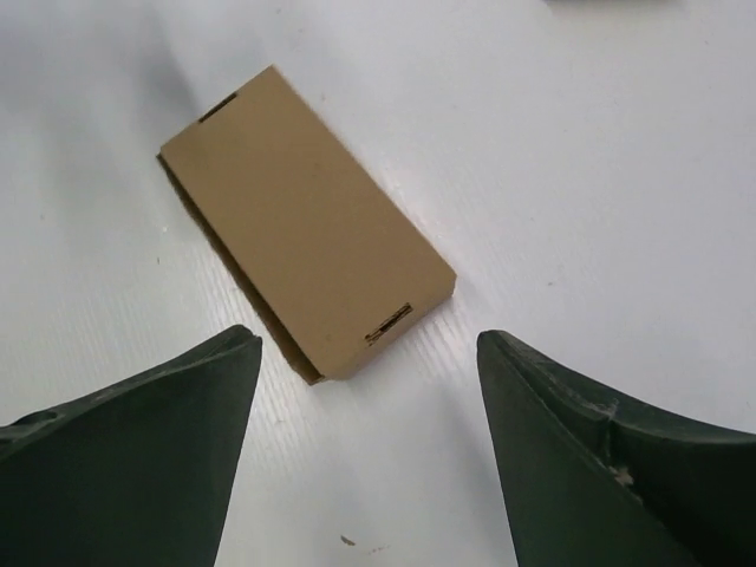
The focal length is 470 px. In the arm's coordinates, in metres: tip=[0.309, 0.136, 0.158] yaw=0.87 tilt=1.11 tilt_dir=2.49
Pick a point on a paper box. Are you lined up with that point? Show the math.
Paper box: at (306, 222)
Going straight down, the gripper lands at: (394, 365)
Error right in the image ≈ -0.046 m
Error up in the image ≈ 0.078 m
Image right, in the arm's axes = (cos(yaw), sin(yaw)) = (cos(0.87), sin(0.87)) = (0.645, 0.764)
Image up, in the arm's axes = (-sin(yaw), cos(yaw)) = (-0.764, 0.645)
Move = error right × image right + error up × image up = -0.046 × (0.645, 0.764) + 0.078 × (-0.764, 0.645) = (-0.089, 0.015) m
Goal = tip + move = (0.309, 0.136) + (-0.089, 0.015) = (0.220, 0.151) m
Length of the move = √((-0.089)² + 0.015²) = 0.090 m
Lined up (within 0.02 m)? 0.090 ≥ 0.02, so no
